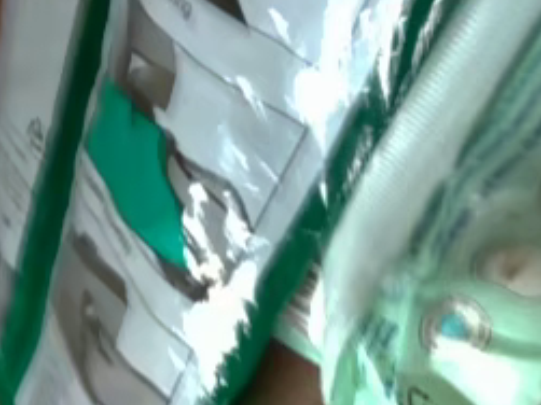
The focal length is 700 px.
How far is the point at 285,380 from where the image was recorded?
174 millimetres

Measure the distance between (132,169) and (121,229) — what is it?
15 mm

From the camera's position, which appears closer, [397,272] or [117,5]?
[397,272]

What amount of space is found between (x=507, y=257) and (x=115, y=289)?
90 millimetres

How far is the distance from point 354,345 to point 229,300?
0.029 meters

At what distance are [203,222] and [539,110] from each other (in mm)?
67

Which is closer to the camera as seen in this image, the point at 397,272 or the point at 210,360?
the point at 397,272

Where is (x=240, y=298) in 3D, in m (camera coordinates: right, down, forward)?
(-0.005, 0.019, 0.135)

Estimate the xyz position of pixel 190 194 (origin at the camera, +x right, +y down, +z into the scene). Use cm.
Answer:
(-1.5, -0.1, 13.4)

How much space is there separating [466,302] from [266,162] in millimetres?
41

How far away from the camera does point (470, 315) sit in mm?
109

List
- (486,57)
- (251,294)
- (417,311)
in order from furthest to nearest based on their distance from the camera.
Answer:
(251,294)
(417,311)
(486,57)

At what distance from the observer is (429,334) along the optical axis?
11.4 centimetres

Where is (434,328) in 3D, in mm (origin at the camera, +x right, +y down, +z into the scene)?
(27, 21, 113)

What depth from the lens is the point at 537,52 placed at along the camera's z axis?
8.8 centimetres

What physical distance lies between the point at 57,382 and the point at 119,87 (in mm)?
88

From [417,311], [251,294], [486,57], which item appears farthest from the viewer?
[251,294]

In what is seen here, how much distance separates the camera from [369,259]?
0.365ft

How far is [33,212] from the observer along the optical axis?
18.1 centimetres

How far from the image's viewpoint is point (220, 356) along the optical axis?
142 millimetres

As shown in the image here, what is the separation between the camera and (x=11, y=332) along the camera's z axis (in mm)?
201

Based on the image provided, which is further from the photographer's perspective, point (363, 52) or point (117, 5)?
point (117, 5)

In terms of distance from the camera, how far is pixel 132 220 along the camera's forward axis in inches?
5.76
